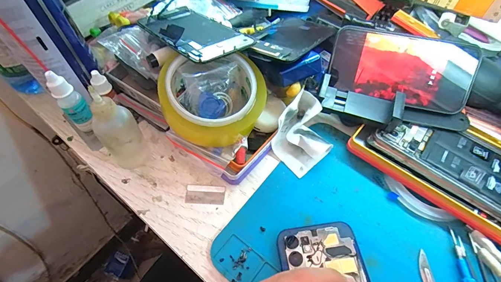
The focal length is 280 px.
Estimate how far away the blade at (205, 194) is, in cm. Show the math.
Edges: (185, 193), (225, 195)
Actual span across the line of sight: about 3.9 cm
Apparent span = sqrt((225 - 185)^2 + (195 - 193)^2) = 40 px
Depth = focal length * actual span / apparent span = 280 * 3.9 / 40 = 27.3 cm
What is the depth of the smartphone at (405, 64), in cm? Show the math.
Edges: (332, 54), (474, 82)
Actual span across the line of sight: about 15.4 cm
Apparent span = sqrt((474 - 332)^2 + (82 - 54)^2) = 145 px
Depth = focal length * actual span / apparent span = 280 * 15.4 / 145 = 29.7 cm
